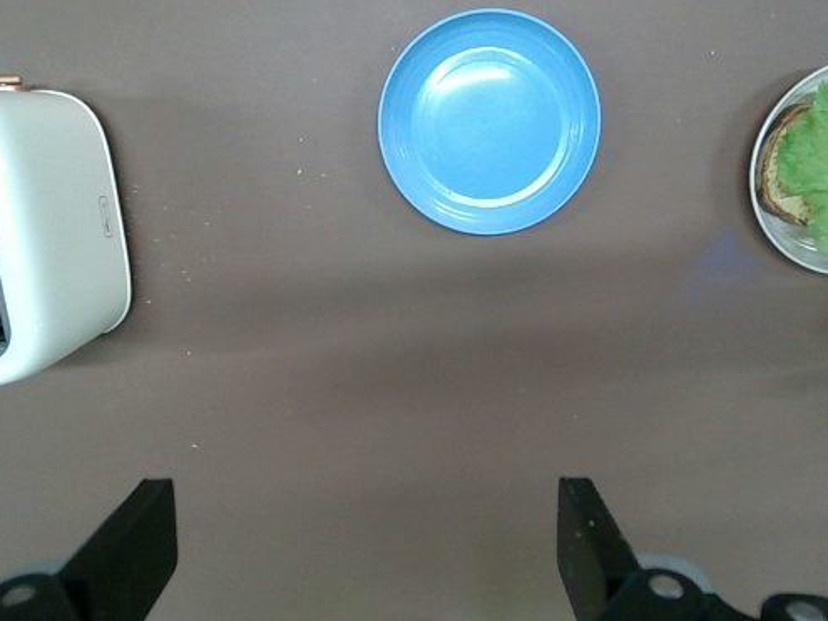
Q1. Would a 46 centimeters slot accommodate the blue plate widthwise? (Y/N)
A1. Y

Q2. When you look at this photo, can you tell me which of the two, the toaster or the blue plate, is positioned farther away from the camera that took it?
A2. the blue plate

